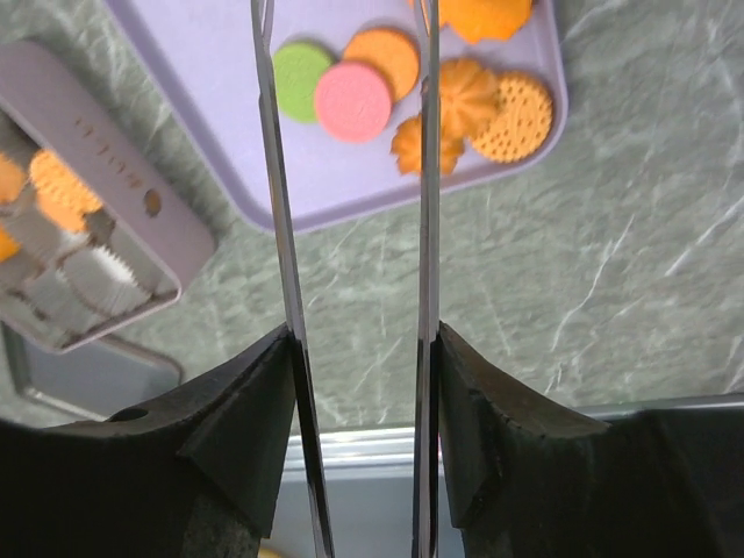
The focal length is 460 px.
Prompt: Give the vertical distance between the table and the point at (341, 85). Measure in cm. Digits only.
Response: 1.9

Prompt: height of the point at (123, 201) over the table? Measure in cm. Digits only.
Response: 4.5

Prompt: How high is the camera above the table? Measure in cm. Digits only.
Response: 27.4

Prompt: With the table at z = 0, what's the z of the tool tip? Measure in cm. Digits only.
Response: 17.1

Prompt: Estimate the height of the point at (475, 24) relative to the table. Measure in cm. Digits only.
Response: 1.8

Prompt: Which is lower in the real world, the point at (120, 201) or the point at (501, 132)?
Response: point at (501, 132)

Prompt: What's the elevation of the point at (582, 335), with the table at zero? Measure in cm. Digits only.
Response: 0.0

